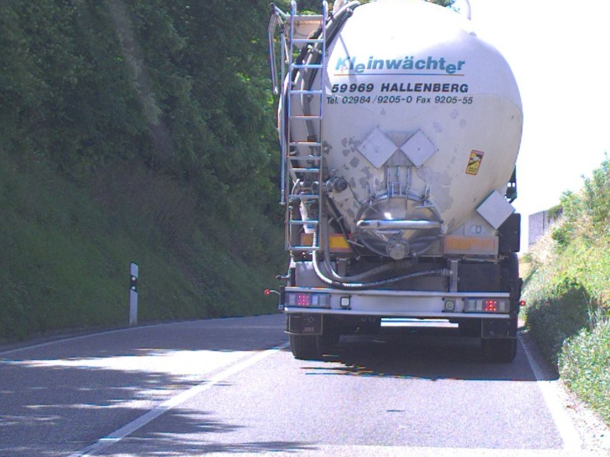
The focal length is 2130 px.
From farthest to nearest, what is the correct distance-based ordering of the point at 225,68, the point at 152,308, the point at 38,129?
1. the point at 225,68
2. the point at 38,129
3. the point at 152,308

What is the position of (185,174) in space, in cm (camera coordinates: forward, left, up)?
(5674, 316, 141)

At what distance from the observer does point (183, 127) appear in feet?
176

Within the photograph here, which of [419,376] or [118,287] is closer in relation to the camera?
[419,376]

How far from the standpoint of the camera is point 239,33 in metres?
51.3

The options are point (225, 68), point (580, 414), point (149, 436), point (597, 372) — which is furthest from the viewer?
point (225, 68)

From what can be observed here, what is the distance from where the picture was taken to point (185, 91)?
5142 cm

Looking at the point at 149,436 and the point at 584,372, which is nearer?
the point at 149,436

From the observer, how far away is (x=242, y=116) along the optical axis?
194 ft

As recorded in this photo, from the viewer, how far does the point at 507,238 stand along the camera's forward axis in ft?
70.6

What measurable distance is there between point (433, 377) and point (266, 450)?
7.21 meters

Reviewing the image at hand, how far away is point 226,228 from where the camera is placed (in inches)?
2285

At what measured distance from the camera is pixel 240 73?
191 ft

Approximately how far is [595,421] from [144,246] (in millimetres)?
29374

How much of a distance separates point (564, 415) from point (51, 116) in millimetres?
27468

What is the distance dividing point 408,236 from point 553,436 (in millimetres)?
6286

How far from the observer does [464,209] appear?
2110 centimetres

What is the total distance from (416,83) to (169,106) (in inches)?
1147

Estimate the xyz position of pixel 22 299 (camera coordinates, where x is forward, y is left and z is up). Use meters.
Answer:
(30.73, 4.04, -1.01)

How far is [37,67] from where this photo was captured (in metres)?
40.7

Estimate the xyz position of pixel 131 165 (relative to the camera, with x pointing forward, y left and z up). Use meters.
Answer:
(50.12, 4.06, 1.46)

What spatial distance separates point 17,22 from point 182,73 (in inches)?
643

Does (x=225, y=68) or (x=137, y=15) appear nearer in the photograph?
(x=137, y=15)
